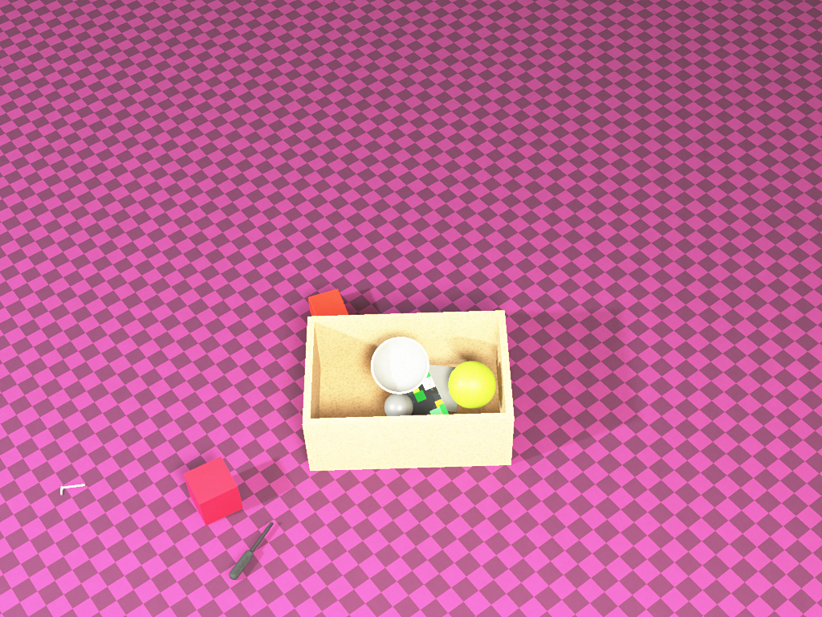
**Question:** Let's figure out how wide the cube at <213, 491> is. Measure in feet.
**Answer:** 0.2 feet.

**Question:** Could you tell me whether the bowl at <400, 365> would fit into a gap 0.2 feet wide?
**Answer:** No.

